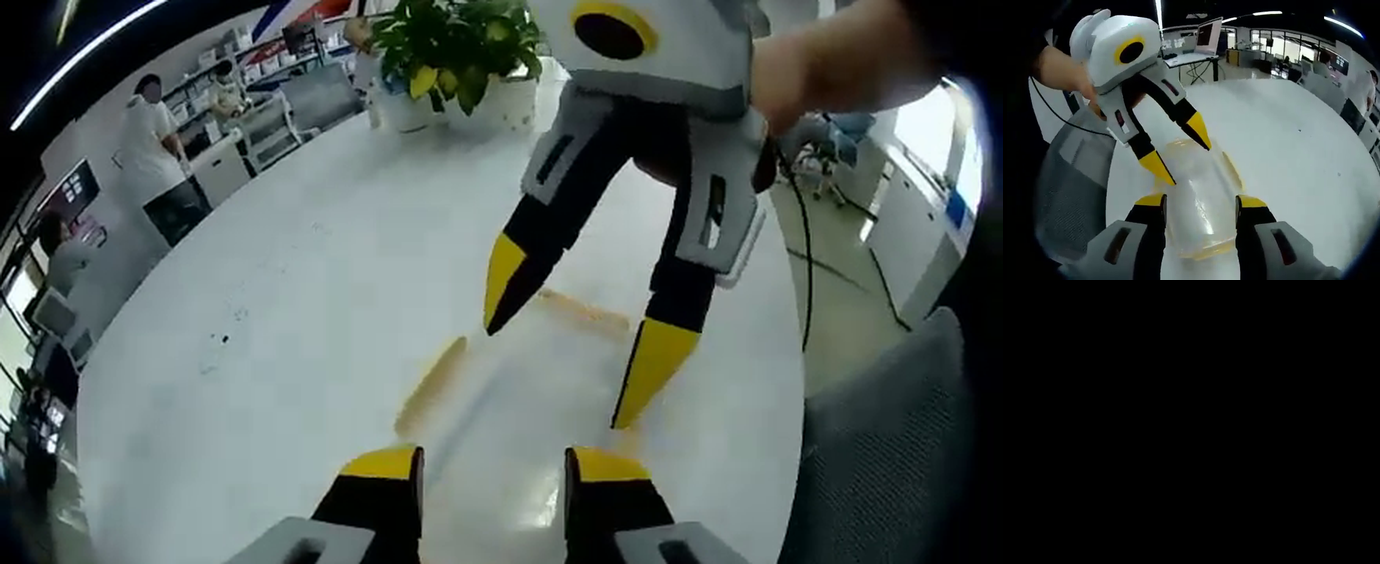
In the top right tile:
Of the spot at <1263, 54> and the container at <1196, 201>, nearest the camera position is the container at <1196, 201>.
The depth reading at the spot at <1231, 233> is 15.8 centimetres.
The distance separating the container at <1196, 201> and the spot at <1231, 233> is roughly 8.6 centimetres.
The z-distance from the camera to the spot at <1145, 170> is 26.4 centimetres.
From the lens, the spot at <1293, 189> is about 19.0 centimetres away.
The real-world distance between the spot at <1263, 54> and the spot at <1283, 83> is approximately 454.7 centimetres.
